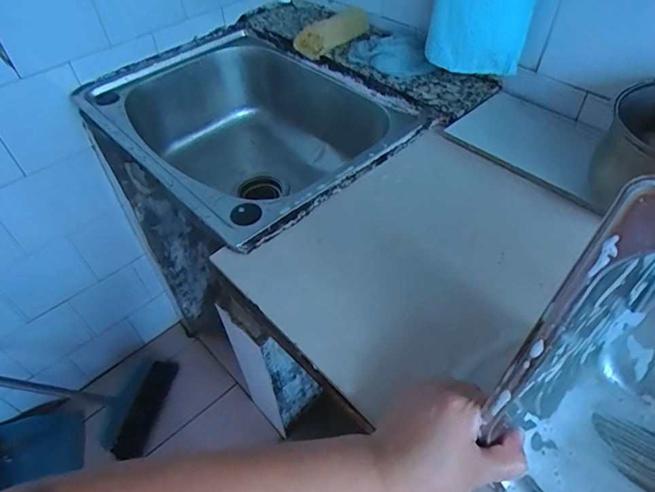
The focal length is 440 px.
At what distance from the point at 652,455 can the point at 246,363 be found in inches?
31.69

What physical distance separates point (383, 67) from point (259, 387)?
0.762 m

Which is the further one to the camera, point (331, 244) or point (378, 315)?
point (331, 244)

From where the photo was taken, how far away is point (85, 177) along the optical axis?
34.87 inches

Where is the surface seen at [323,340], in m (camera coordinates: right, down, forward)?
(-0.004, 0.095, 0.450)

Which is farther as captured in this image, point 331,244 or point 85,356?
point 85,356

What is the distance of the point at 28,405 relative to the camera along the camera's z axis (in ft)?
3.346

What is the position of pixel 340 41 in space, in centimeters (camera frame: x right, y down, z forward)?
(2.2, -35.2, 76.4)

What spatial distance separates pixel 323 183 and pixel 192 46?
0.456 m

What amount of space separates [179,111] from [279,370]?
517 mm

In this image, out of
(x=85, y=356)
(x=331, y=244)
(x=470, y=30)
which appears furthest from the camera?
(x=85, y=356)

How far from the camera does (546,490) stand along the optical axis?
32.4 cm

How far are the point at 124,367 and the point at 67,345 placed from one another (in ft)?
0.562

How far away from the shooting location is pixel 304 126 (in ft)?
3.189

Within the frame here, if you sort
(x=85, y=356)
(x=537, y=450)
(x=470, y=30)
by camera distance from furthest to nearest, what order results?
(x=85, y=356) > (x=470, y=30) > (x=537, y=450)

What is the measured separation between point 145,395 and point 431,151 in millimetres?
901

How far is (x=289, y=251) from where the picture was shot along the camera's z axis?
52.2 cm

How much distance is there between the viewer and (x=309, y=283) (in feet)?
1.629

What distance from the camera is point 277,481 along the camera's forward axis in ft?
0.987

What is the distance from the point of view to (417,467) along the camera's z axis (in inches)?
12.29

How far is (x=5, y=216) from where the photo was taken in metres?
0.854

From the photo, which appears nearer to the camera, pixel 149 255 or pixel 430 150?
pixel 430 150

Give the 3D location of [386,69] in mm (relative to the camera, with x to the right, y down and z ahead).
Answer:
(96, -284, 717)
